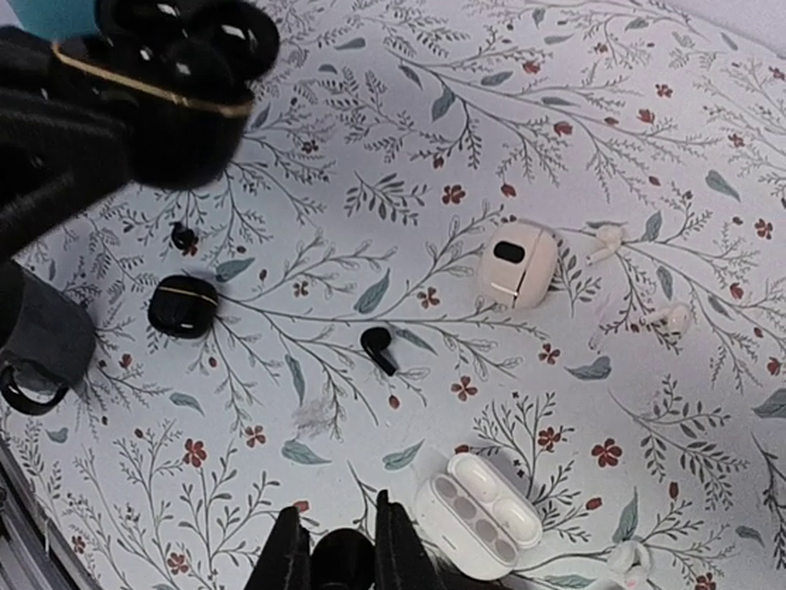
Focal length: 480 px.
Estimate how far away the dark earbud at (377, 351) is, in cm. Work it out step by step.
Actual size ~ 2.4 cm
Endpoints: (374, 327), (380, 367)
Apparent size = sqrt((380 - 374)**2 + (367 - 327)**2) = 40 px
Depth = focal length * actual size / apparent size = 480 * 2.4 / 40 = 28.8 cm
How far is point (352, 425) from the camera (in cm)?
27.7
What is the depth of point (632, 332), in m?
0.25
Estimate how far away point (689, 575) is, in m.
0.18
